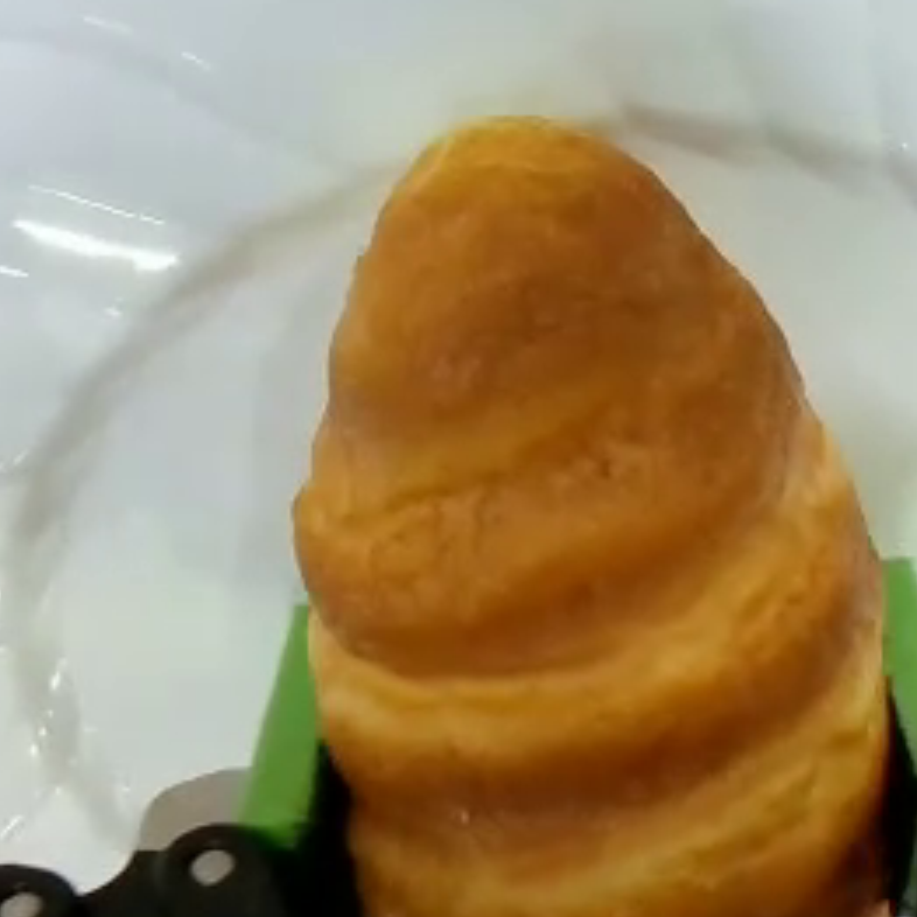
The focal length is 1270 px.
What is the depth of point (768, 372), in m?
0.109
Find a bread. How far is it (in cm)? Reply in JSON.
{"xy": [586, 544], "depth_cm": 10.3}
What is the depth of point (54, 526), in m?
0.131
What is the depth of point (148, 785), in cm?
15.3
